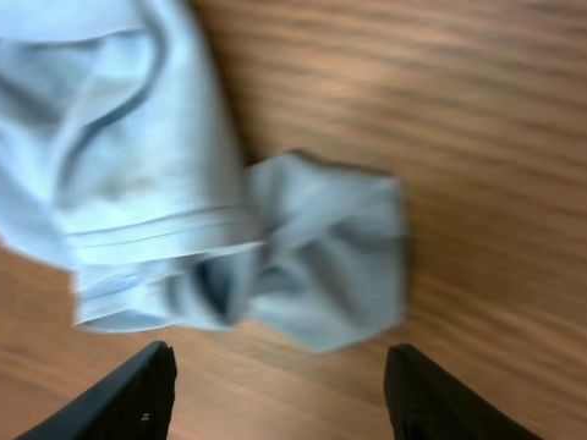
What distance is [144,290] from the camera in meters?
0.190

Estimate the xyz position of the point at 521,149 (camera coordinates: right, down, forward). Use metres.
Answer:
(0.095, -0.029, 0.168)

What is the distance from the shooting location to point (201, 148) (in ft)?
0.581

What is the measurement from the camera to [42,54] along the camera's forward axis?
0.658 ft

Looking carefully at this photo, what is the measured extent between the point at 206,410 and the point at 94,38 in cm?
21.9

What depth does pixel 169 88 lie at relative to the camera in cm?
18.0

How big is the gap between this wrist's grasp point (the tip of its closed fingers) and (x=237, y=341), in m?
0.138

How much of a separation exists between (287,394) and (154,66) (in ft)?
0.614

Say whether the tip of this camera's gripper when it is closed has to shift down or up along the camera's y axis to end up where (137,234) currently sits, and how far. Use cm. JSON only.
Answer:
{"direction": "up", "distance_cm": 2.8}

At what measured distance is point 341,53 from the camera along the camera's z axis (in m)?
0.175

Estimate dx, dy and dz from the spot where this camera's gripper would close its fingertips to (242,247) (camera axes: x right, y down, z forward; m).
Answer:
(-0.020, -0.022, 0.092)

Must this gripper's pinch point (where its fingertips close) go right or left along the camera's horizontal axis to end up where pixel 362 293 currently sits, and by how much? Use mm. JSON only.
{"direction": "right", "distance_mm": 38}

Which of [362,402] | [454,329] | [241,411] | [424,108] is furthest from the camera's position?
[241,411]

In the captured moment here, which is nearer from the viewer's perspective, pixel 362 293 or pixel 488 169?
pixel 488 169

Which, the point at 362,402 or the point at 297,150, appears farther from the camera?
the point at 362,402

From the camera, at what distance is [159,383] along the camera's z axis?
8.4cm

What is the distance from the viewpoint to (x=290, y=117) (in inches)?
7.36

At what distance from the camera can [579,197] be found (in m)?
0.168

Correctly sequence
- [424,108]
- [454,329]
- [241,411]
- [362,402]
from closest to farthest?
[424,108] → [454,329] → [362,402] → [241,411]

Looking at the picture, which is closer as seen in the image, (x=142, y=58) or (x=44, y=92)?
(x=142, y=58)

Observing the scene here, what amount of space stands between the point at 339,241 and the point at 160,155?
0.307ft

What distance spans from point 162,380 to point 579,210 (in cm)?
17.4

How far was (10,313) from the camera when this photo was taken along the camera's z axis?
0.264 m

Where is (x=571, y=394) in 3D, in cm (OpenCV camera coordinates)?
(13.0, 8.2, 18.9)

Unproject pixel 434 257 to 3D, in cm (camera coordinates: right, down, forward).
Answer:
(6.6, 1.7, 18.8)

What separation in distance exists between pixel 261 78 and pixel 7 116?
0.136 metres
